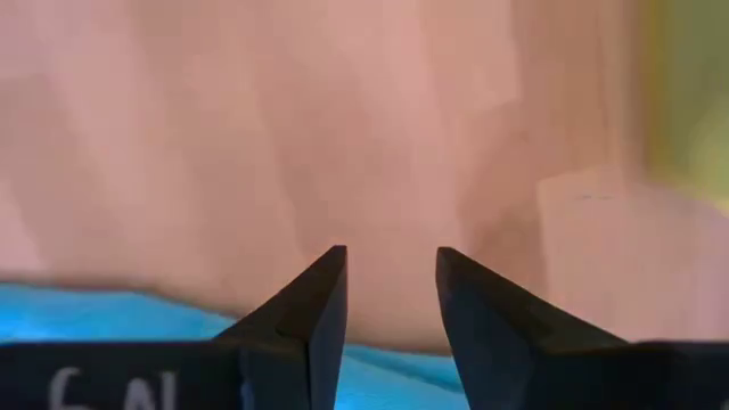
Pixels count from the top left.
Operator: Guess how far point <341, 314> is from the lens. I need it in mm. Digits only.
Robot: 89
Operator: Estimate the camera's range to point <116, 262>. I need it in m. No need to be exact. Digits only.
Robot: 0.21
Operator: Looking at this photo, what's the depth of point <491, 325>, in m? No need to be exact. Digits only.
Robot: 0.07
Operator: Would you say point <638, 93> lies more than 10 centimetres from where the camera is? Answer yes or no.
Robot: yes
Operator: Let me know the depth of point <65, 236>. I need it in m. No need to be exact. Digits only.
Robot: 0.20
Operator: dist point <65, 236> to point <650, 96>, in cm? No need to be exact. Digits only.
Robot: 33
